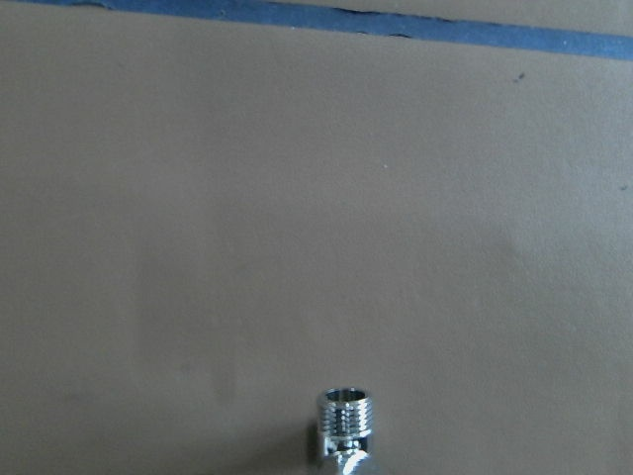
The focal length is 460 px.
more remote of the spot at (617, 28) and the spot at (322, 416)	The spot at (617, 28).
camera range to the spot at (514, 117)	7.7 inches.
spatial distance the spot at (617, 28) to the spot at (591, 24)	0.4 inches.
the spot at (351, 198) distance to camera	7.7 inches.
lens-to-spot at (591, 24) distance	7.7 inches.
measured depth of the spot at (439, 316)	7.6 inches.
